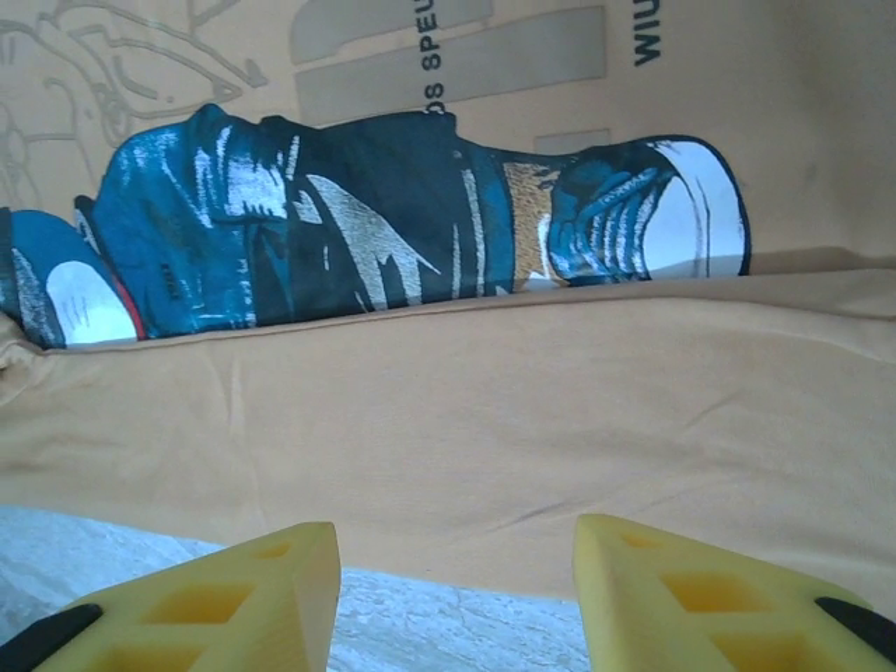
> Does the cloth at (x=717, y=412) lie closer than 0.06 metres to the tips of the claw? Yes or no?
no
